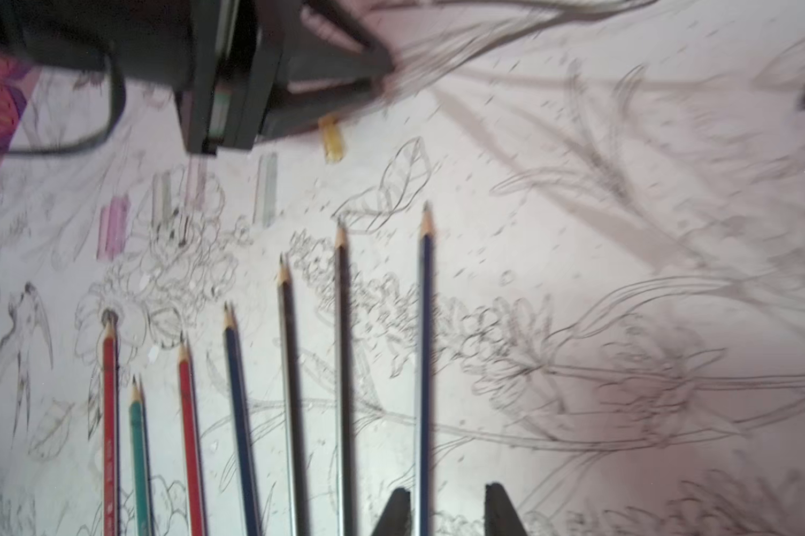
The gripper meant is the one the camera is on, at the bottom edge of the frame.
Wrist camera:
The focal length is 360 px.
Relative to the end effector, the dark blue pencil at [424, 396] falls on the left.
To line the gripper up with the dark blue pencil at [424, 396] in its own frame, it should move 1.1 centimetres to the left and 2.5 centimetres down.
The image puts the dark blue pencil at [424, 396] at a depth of 17.0 centimetres.
